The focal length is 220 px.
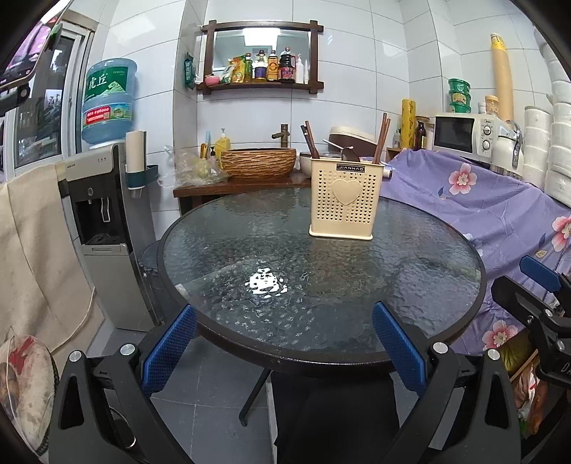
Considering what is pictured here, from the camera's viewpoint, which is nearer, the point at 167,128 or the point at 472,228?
the point at 472,228

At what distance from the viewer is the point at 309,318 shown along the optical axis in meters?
0.242

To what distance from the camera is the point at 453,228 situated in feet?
1.639

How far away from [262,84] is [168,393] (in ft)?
5.368

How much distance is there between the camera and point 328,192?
39.9 centimetres

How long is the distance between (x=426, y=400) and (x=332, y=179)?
382 millimetres

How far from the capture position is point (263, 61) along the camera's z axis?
970 millimetres

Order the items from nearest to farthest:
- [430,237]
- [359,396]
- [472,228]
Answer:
[359,396]
[430,237]
[472,228]

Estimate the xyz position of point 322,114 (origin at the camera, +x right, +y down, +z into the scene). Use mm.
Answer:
(234, -796, 1215)

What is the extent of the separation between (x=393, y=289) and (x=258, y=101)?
1296 mm

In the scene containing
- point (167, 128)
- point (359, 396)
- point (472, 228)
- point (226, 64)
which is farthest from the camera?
point (226, 64)

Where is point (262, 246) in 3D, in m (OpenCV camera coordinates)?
(-0.041, 0.011, 0.406)

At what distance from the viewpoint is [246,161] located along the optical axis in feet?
2.975

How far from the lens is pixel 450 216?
682 mm

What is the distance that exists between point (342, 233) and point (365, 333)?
247mm

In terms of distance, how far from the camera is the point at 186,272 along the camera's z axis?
322 millimetres

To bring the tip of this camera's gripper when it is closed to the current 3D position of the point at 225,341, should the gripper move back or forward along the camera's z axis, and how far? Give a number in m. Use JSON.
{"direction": "forward", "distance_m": 0.080}

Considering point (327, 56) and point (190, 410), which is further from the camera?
point (327, 56)

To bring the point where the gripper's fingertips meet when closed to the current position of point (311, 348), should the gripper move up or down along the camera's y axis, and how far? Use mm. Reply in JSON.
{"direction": "down", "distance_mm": 75}

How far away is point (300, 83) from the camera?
104.5 cm

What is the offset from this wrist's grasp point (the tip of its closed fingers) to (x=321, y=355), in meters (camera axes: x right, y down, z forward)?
(0.035, 0.077, 0.060)

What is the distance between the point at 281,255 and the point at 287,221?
0.547ft

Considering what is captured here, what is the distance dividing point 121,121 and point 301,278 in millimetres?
952

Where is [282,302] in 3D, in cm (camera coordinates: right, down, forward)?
(-0.3, 7.8, 26.8)

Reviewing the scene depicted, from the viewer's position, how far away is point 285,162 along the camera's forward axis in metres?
0.971

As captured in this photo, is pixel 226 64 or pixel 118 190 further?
pixel 226 64

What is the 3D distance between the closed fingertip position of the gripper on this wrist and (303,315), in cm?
13.0
